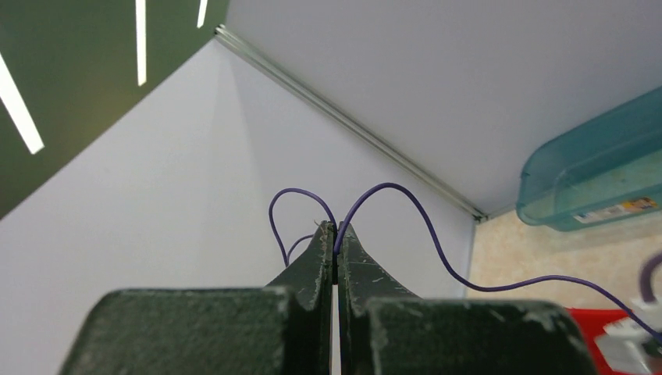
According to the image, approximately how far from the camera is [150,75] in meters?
2.470

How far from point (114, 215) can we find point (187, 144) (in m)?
0.212

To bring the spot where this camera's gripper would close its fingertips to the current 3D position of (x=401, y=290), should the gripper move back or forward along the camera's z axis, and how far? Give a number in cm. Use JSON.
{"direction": "back", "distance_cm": 7.0}

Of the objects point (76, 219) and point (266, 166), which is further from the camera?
point (266, 166)

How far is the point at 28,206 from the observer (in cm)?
57.5

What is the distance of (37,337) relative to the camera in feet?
1.668

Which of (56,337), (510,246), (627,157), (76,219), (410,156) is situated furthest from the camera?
(410,156)

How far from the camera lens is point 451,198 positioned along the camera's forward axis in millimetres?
1058

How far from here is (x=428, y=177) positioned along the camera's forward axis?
1.038m

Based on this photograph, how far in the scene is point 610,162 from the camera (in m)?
0.735

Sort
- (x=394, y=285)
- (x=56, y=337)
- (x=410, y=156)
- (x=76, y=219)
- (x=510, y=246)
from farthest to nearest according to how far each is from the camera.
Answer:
(x=410, y=156) > (x=510, y=246) > (x=76, y=219) > (x=56, y=337) > (x=394, y=285)

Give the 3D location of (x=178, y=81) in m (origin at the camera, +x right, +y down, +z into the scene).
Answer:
(-0.382, -0.255, 0.809)

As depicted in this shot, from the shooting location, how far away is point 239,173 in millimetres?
779

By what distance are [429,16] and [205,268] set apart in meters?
0.692

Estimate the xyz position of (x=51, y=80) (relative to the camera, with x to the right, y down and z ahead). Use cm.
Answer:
(-131.2, -49.0, 153.3)

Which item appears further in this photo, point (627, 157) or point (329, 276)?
point (627, 157)

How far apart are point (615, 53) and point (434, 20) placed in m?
0.347

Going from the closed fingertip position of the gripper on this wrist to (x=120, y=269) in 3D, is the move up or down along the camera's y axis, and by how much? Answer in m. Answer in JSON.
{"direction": "down", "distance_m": 0.126}

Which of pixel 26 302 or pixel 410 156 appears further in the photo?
pixel 410 156

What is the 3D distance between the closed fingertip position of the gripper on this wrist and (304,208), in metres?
0.675

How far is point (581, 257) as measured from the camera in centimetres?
67.4

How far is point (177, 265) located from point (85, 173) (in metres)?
0.248

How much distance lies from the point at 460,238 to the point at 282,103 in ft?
2.164

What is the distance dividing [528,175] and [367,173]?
412mm

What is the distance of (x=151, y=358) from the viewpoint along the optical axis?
30 mm

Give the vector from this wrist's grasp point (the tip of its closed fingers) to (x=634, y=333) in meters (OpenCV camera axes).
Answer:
(0.224, 0.090, 0.102)

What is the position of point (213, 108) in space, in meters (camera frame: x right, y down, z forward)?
(-0.301, -0.193, 0.822)
